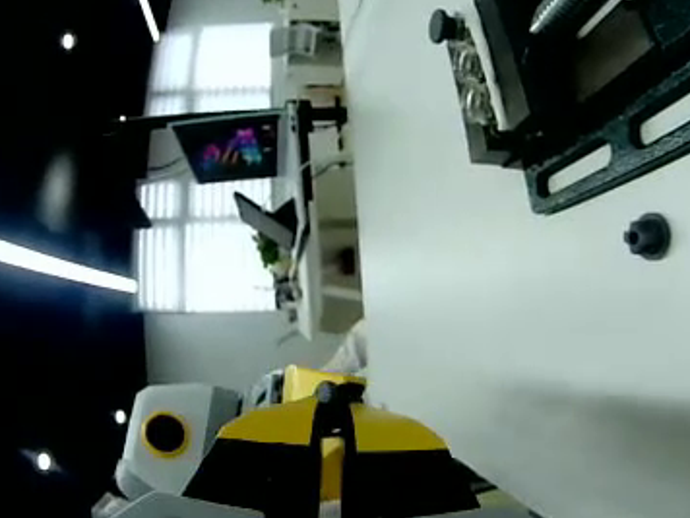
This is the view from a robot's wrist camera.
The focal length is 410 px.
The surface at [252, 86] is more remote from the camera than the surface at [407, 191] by 384.5cm.
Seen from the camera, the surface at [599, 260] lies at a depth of 16.7cm.
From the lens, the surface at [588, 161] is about 16.8cm away.
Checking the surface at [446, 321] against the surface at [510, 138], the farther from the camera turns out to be the surface at [446, 321].
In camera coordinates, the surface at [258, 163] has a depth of 100.2cm.
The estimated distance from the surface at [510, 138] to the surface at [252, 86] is 465.7cm.
